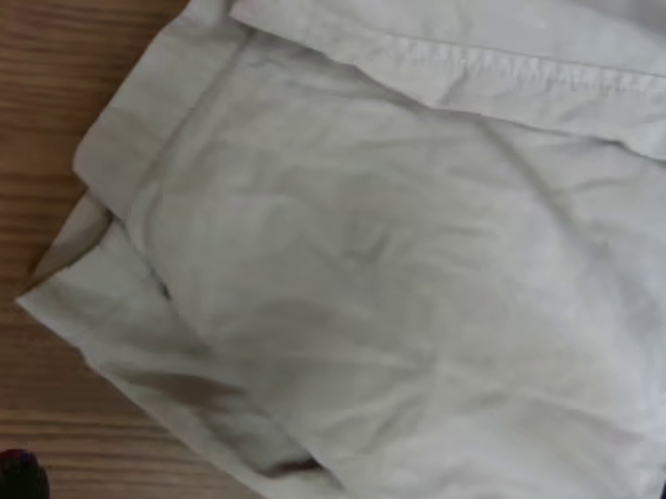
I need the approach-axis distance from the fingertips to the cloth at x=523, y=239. ~20 cm
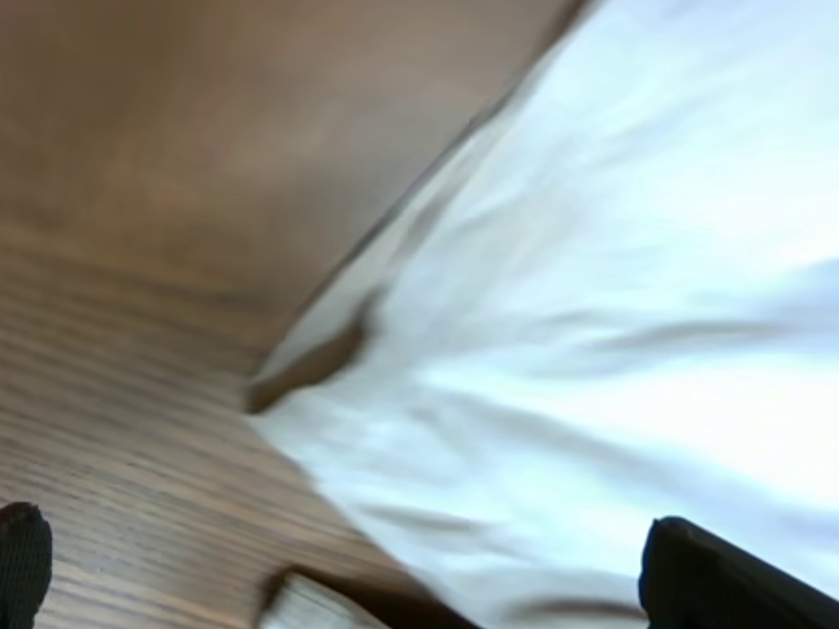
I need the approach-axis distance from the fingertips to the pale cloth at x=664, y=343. ~13 cm
